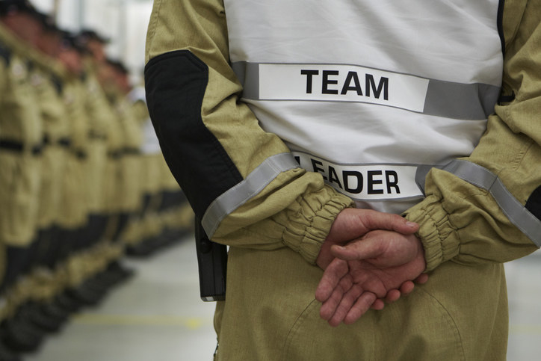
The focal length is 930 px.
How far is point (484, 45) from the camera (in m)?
1.316
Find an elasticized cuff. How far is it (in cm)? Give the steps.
Pixel: (314, 223)
Opposite edges: (294, 250), (335, 193)
Size in the image = sqrt((335 - 294)**2 + (250 - 193)**2) = 70 px
Real size ~ 9.5 cm
Distance from the camera = focal length * real size / size in the image = 930 * 9.5 / 70 = 126.2 cm
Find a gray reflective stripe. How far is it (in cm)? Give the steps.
Pixel: (433, 102)
Opposite edges: (238, 77), (494, 104)
Size in the image = sqrt((494 - 238)**2 + (104 - 77)**2) = 257 px
Real size ~ 36.6 cm
Distance from the camera = focal length * real size / size in the image = 930 * 36.6 / 257 = 132.4 cm
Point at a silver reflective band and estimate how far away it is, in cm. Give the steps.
Pixel: (366, 88)
Opposite edges: (234, 70), (496, 99)
Size in the image = sqrt((496 - 234)**2 + (99 - 70)**2) = 264 px
Real size ~ 37.3 cm
Distance from the camera = focal length * real size / size in the image = 930 * 37.3 / 264 = 131.4 cm
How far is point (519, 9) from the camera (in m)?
1.300
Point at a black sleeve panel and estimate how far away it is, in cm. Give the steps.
Pixel: (187, 128)
Opposite edges: (164, 54), (211, 202)
Size in the image = sqrt((211 - 164)**2 + (202 - 54)**2) = 155 px
Real size ~ 21.0 cm
Distance from the camera = focal length * real size / size in the image = 930 * 21.0 / 155 = 126.0 cm
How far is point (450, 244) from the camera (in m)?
1.250
